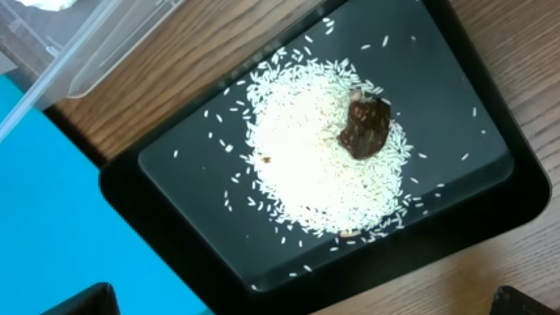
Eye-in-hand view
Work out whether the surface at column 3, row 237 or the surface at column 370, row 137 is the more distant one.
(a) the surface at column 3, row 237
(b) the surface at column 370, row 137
a

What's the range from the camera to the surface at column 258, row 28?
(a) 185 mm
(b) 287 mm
b

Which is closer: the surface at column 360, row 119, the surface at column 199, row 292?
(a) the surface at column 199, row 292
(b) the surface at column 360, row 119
b

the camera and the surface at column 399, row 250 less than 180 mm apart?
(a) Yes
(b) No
b

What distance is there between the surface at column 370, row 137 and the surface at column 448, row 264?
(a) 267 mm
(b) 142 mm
b

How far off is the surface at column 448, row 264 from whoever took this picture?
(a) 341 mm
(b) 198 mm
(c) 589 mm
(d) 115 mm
a

